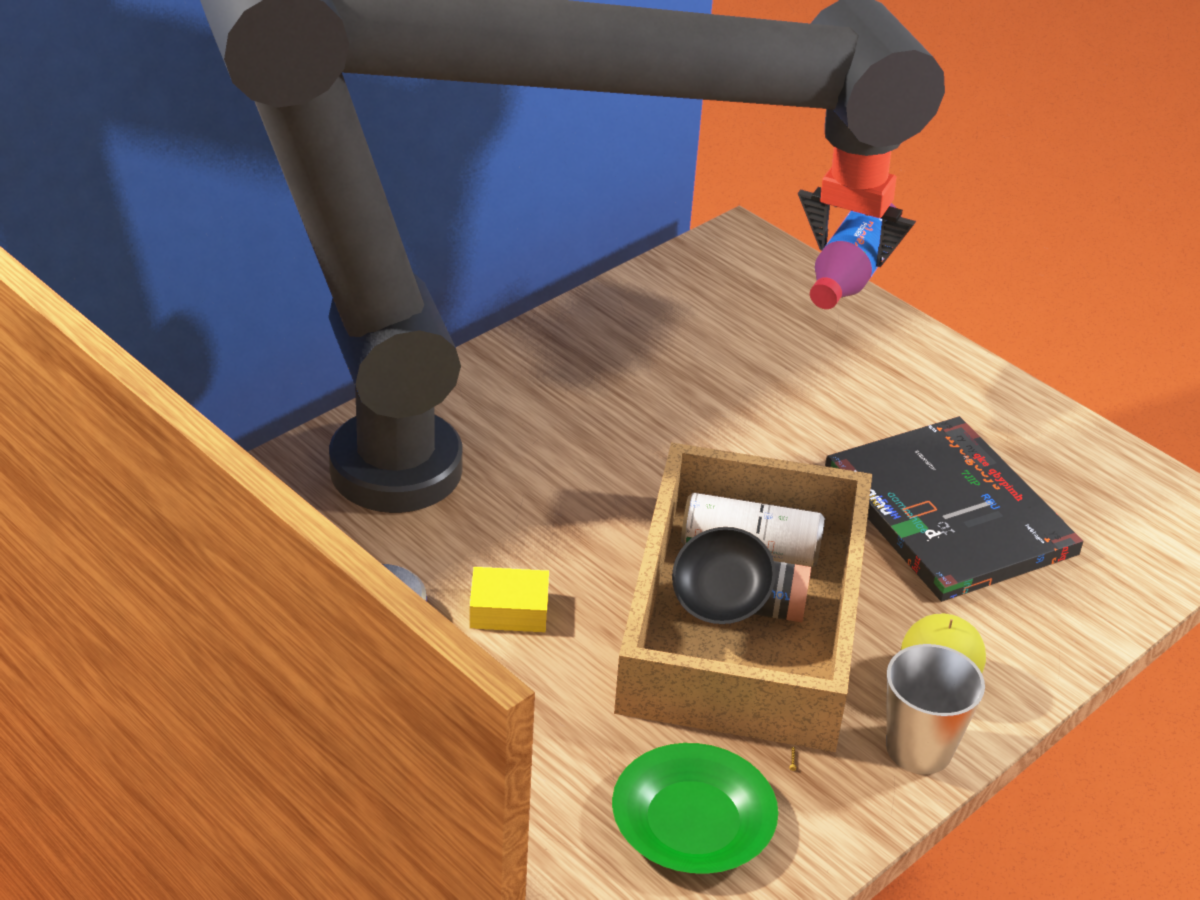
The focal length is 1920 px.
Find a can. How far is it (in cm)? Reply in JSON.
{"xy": [761, 520], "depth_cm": 184.9}
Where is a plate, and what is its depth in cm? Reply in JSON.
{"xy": [695, 808], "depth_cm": 164.0}
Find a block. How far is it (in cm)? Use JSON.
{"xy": [509, 599], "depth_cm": 178.6}
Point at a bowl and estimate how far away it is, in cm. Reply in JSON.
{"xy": [723, 575], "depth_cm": 179.0}
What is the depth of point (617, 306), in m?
2.205
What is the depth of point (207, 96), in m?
1.816
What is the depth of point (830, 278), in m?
1.937
